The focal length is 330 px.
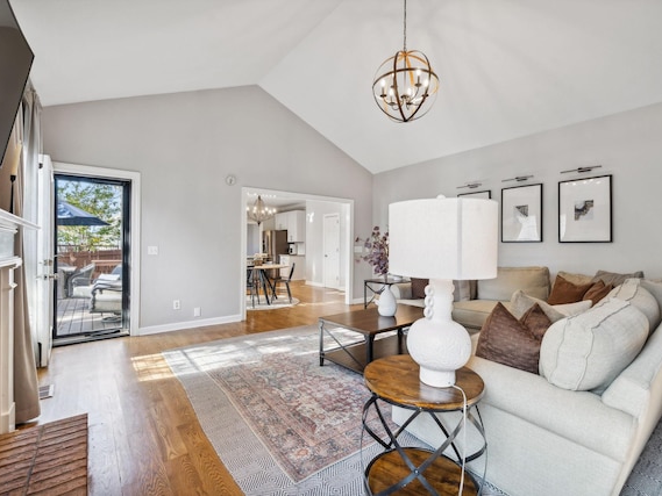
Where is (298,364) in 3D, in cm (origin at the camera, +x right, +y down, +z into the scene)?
(-31, 113, 322)

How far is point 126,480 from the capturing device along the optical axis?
1706 millimetres

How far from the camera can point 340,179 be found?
20.8ft

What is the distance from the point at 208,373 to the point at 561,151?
4805 millimetres

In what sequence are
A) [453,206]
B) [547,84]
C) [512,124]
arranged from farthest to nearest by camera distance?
[512,124] > [547,84] > [453,206]

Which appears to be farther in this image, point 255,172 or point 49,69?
point 255,172

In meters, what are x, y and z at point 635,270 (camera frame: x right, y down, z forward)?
(3.35, 0.24, 3.49)

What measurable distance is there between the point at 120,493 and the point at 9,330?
3.89 feet

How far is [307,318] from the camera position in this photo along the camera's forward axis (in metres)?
5.20

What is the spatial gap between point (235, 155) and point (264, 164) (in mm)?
487

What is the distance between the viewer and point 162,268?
14.6 ft

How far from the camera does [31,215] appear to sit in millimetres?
2832

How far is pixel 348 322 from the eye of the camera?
9.91 feet

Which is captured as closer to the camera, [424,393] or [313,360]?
[424,393]

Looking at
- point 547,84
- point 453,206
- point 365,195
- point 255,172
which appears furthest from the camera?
point 365,195

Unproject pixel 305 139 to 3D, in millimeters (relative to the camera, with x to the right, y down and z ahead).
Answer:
(-441, -1907, 5814)

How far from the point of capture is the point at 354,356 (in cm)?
310

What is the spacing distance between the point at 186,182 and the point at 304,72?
2.28 m

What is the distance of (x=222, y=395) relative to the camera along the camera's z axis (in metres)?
2.61

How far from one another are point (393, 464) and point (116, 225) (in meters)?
4.37

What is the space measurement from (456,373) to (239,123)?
15.5 ft

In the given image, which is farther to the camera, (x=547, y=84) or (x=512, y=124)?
(x=512, y=124)

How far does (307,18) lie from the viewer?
365 cm
